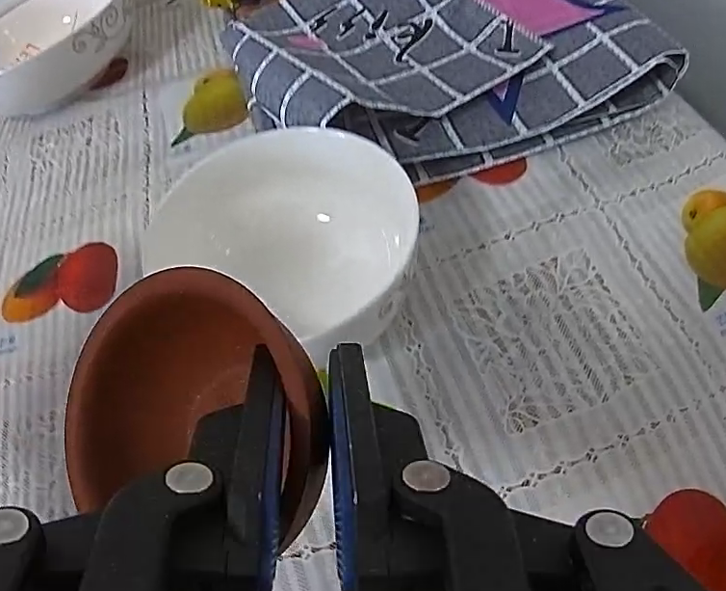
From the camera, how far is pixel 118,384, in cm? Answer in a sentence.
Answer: From the lens, pixel 118,384 is about 12.7 cm away.
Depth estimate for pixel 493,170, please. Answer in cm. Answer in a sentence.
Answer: The distance between the lens and pixel 493,170 is 32.7 cm.
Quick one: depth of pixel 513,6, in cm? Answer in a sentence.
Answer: Pixel 513,6 sits 35.6 cm from the camera.
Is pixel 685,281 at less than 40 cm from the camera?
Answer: Yep.
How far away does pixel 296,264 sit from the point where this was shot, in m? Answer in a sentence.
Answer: Pixel 296,264 appears at a camera distance of 0.306 m.
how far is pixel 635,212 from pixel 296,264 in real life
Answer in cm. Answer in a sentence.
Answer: A straight line from pixel 296,264 to pixel 635,212 would be 18.5 cm long.
